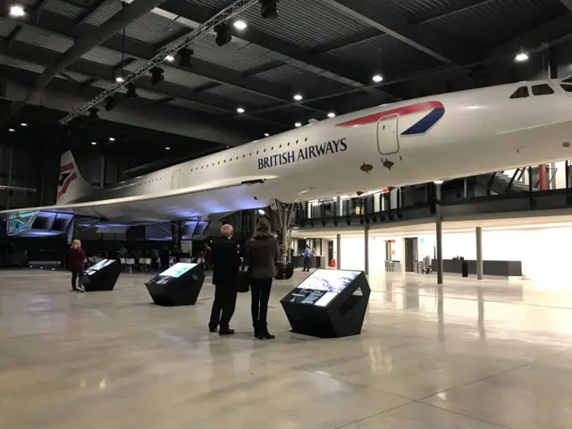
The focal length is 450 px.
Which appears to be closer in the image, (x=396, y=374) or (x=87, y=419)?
(x=87, y=419)

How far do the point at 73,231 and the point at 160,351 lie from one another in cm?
1777

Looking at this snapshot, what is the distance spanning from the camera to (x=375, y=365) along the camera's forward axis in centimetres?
448

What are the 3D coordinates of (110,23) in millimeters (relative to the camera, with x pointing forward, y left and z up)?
(11844, 4656, 5059)

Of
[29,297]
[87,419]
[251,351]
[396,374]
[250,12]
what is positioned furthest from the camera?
[250,12]

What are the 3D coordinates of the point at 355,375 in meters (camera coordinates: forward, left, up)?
(4.09, -0.63, -1.48)

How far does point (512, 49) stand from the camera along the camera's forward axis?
44.5 feet

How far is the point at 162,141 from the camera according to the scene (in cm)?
2820

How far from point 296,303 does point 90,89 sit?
16.7 meters

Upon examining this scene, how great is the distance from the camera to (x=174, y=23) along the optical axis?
525 inches

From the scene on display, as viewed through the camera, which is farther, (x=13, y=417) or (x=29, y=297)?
(x=29, y=297)

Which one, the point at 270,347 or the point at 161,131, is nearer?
the point at 270,347

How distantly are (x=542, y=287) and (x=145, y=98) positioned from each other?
1782cm

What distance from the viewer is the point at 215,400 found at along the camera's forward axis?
11.1ft

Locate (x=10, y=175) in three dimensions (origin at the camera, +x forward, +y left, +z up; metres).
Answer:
(29.25, 18.05, 2.55)

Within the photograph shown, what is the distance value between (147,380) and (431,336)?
12.7ft

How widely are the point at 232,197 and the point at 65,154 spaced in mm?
16014

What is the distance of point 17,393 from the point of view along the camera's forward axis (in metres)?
3.55

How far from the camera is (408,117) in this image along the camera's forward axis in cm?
922

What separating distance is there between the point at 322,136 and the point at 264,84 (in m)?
7.87

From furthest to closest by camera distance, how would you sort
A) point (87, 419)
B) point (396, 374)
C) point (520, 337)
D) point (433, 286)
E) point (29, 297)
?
point (433, 286) → point (29, 297) → point (520, 337) → point (396, 374) → point (87, 419)

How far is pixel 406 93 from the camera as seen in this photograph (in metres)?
17.9

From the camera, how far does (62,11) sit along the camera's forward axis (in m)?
12.8
